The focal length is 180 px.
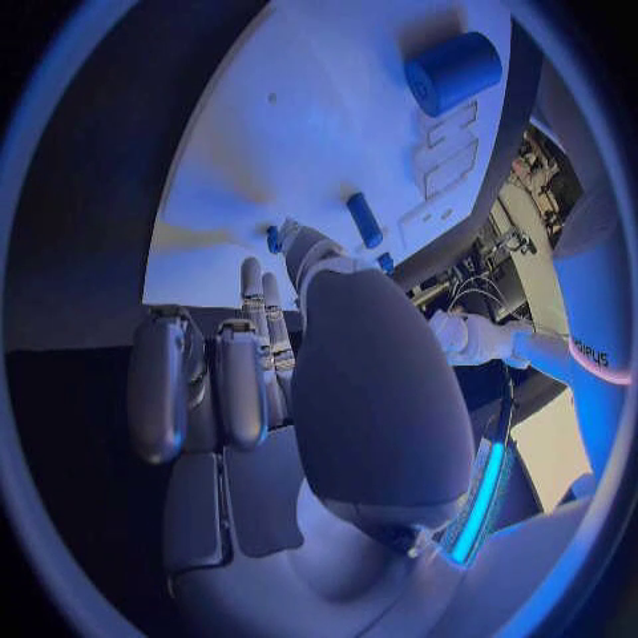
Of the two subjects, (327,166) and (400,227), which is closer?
(327,166)

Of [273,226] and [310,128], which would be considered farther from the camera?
[273,226]

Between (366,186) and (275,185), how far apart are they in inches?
3.23

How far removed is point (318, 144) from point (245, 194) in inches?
2.17

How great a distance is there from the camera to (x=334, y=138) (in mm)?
95

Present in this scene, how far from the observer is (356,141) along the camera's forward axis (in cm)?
10.1

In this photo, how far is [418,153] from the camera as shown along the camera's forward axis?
11.8cm

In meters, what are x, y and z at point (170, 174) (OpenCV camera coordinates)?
(-0.081, -0.064, 0.069)

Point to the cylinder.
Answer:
(451,73)

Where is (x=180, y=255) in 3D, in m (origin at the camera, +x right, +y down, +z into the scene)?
(-0.111, -0.041, 0.120)

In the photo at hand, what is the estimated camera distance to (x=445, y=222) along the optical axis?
10.13 inches

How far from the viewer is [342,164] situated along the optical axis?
0.375 ft

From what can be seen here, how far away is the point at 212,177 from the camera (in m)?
0.084

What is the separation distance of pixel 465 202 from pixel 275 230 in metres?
0.319

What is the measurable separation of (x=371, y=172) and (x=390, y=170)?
0.020m

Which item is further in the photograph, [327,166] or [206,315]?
[206,315]

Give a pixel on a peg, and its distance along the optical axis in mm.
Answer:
(362, 219), 131 mm

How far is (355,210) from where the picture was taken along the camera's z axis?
13.5 centimetres

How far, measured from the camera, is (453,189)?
174 millimetres
